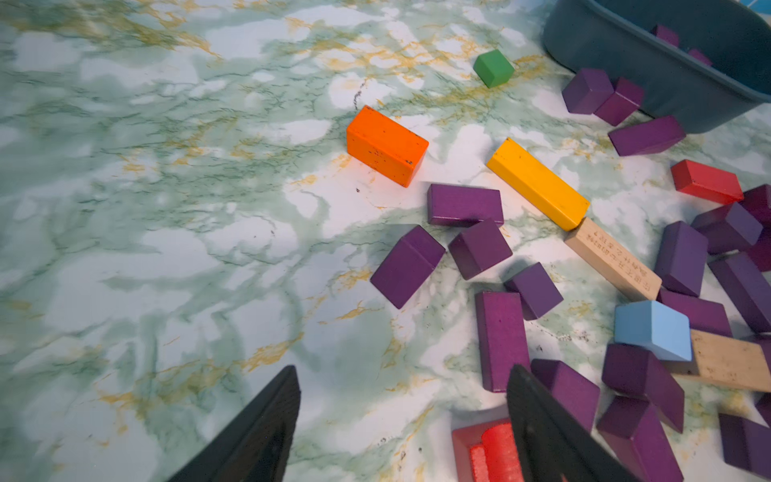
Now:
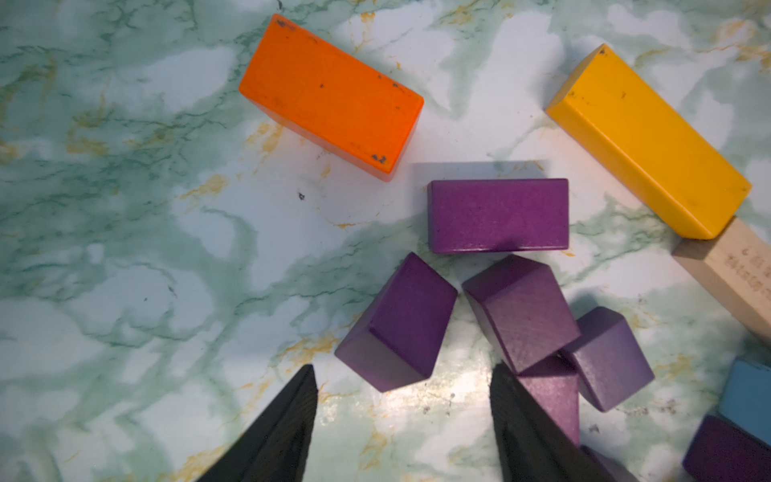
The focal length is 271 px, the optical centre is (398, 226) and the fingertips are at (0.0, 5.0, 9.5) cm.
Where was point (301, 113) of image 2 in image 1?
[374, 140]
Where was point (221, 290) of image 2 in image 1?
[303, 235]
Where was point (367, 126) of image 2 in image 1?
[403, 149]
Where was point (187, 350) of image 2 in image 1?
[274, 270]
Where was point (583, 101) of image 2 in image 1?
[501, 157]
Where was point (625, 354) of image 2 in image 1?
[544, 283]
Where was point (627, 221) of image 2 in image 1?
[536, 221]
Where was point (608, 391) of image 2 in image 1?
[537, 305]
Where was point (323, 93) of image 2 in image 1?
[384, 134]
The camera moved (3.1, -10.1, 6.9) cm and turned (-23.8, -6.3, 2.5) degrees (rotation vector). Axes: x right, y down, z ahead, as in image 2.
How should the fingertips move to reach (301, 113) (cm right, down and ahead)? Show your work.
Same point in image 1: (374, 140)
Lens distortion: small
Without the rotation = (374, 140) rotated by (23.8, 6.3, -2.5) degrees = (394, -11)
Disparity in y = -11 - 113 = -124 px
Pixels from centre = -11 - 226 = -237 px
Depth = (focal length * move down - pixels from centre * move ahead) / disparity = (271 * (-10.1) - (-237) * 6.9) / (-124) = (-2737.1 - (-1635.3)) / (-124) = -1101.8 / (-124) = 8.9 cm
Right of the camera ≈ -3.2 cm
Down from the camera ≈ -3.5 cm
From the fingertips = (right, down, depth) - fingertips = (-3.2, -3.5, 8.9) - (0.0, 5.0, 9.5) = (-3.2, -8.5, -0.6) cm
Would closing now pinch that exact spot? no
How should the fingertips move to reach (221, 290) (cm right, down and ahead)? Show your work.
Same point in image 1: (303, 235)
Lens distortion: small
Without the rotation = (303, 235) rotated by (23.8, 6.3, -2.5) degrees = (328, 123)
Disparity in y = 123 - 290 = -167 px
Pixels from centre = 123 - 226 = -103 px
Depth = (focal length * move down - pixels from centre * move ahead) / disparity = (271 * (-10.1) - (-103) * 6.9) / (-167) = (-2737.1 - (-710.7)) / (-167) = -2026.4 / (-167) = 12.1 cm
Right of the camera ≈ -7.9 cm
Down from the camera ≈ 2.7 cm
From the fingertips = (right, down, depth) - fingertips = (-7.9, 2.7, 12.1) - (0.0, 5.0, 9.5) = (-7.9, -2.3, 2.6) cm
Would closing now pinch that exact spot? no
